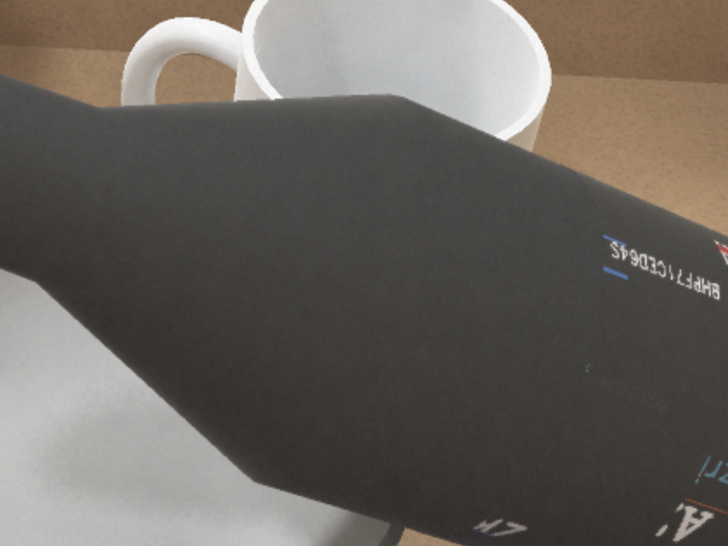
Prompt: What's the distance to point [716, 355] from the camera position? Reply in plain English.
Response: The image puts point [716, 355] at a depth of 323 millimeters.

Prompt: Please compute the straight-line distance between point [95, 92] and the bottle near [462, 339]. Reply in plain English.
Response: From point [95, 92] to the bottle near [462, 339] it is 331 millimeters.

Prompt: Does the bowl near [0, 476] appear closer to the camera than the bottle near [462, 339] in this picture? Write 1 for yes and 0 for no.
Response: 0

